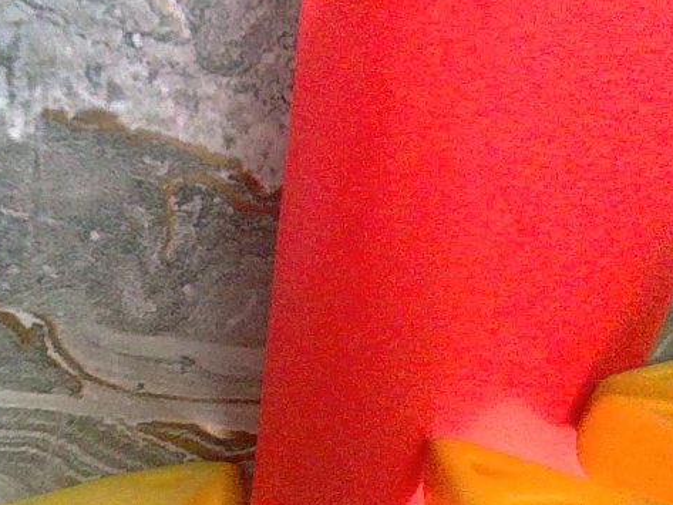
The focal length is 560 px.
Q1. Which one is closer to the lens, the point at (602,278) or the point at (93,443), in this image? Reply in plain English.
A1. The closer one is the point at (93,443).

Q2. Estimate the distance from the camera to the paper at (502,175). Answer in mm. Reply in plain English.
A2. The depth is 79 millimetres.

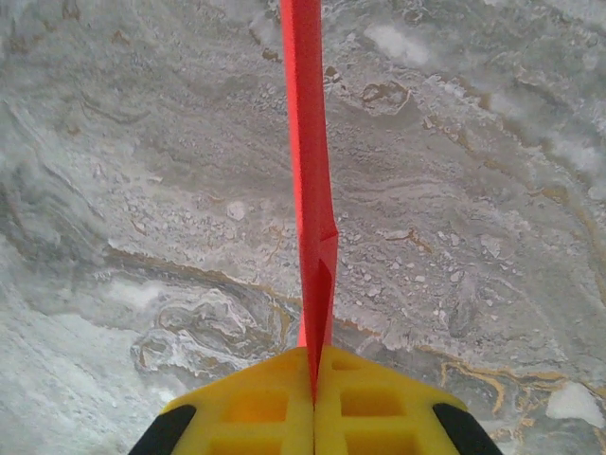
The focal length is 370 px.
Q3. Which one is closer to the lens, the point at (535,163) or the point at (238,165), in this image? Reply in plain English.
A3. The closer one is the point at (535,163).

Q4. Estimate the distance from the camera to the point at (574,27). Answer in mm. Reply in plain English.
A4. The depth is 156 millimetres.

